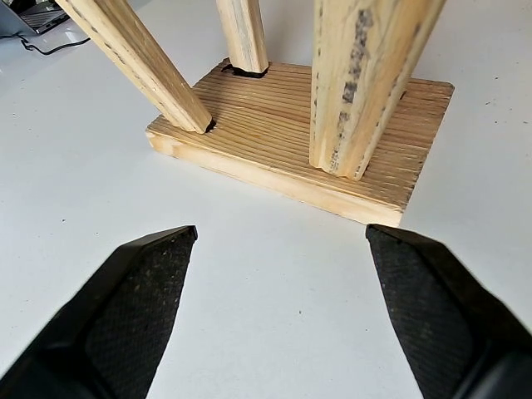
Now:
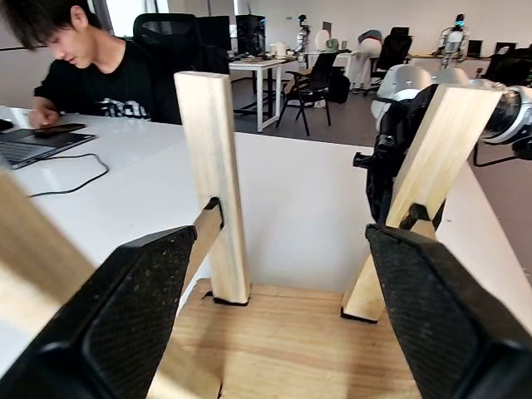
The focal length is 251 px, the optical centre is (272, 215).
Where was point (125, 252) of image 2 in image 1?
on the gripper
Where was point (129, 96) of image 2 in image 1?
out of view
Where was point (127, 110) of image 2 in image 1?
out of view
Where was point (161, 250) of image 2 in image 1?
on the gripper
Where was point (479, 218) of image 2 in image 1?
out of view
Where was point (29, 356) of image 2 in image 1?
on the gripper
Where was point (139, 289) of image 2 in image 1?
on the gripper
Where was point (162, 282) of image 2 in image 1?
on the gripper
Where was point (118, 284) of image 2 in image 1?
on the gripper
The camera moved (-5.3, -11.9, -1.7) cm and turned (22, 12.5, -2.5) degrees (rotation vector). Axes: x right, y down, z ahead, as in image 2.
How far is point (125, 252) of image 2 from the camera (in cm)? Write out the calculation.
Match in image 1: it moves with the camera, so can't triangulate
Estimated depth ≈ 6.6 cm
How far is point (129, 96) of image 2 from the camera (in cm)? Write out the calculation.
Match in image 1: out of view, so can't triangulate
Estimated depth ≈ 87.8 cm
